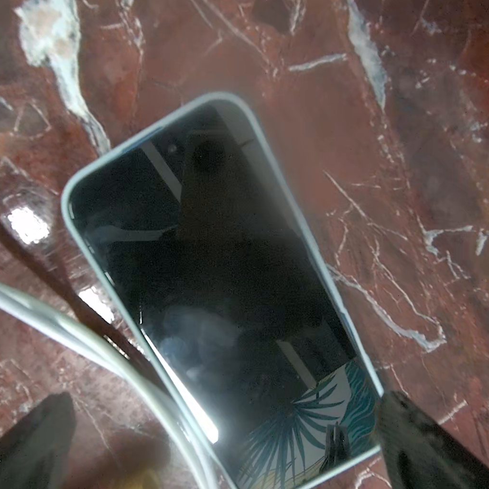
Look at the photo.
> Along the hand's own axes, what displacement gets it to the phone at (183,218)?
15 millimeters left, 34 millimeters up, 49 millimeters forward
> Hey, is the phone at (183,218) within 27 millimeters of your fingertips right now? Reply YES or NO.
NO
